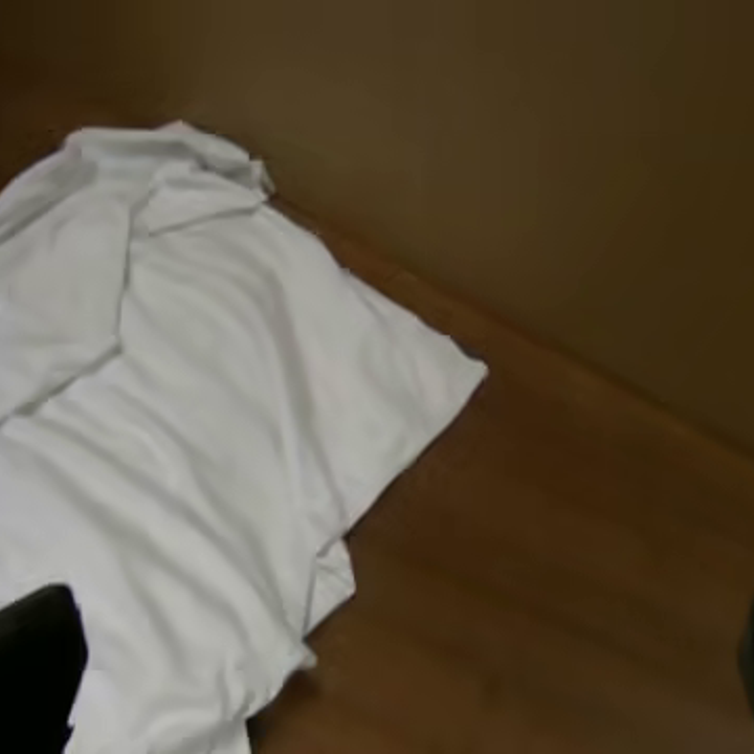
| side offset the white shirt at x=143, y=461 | left: 151 millimetres |
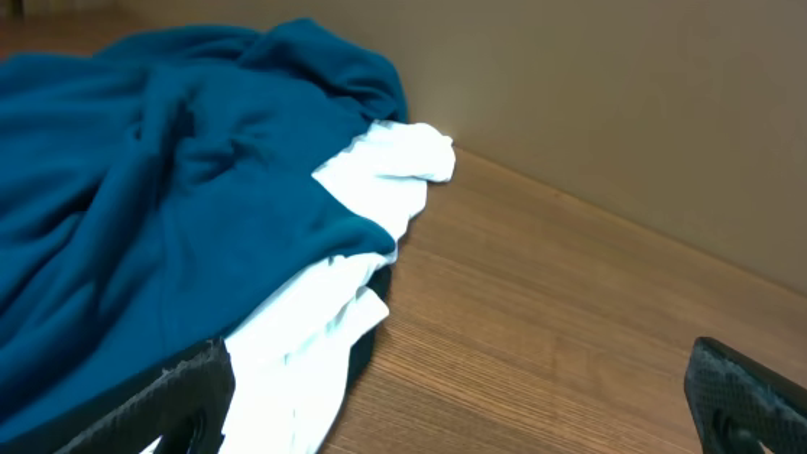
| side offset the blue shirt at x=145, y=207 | left: 192 millimetres |
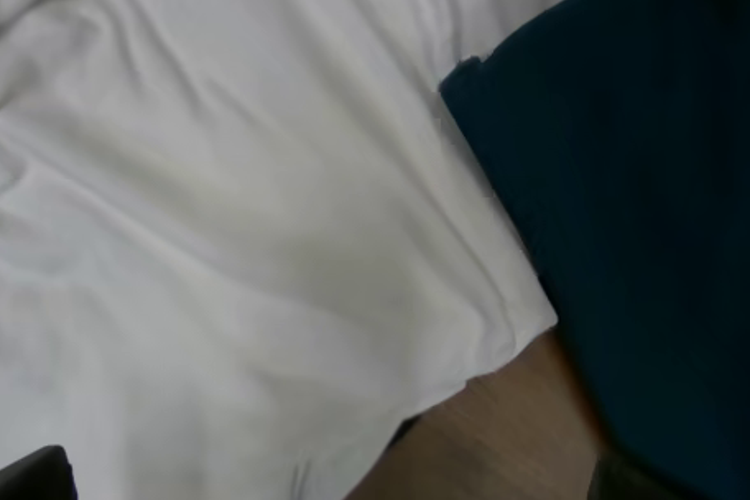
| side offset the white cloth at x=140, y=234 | left: 66 millimetres |
